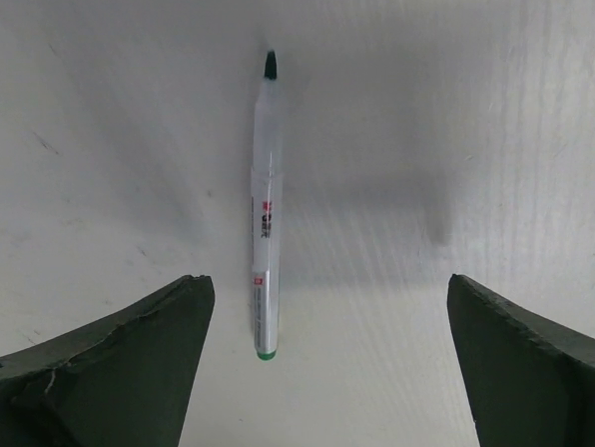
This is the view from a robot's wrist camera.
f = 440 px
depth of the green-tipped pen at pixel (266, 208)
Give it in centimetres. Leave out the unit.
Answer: 15.0
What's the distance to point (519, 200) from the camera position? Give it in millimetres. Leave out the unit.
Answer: 133
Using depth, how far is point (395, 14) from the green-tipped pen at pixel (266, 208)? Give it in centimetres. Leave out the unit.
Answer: 7.3
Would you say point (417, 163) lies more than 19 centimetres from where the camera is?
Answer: No.
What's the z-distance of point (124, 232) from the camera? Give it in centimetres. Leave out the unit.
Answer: 16.8
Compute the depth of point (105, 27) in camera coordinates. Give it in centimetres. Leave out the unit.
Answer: 11.8
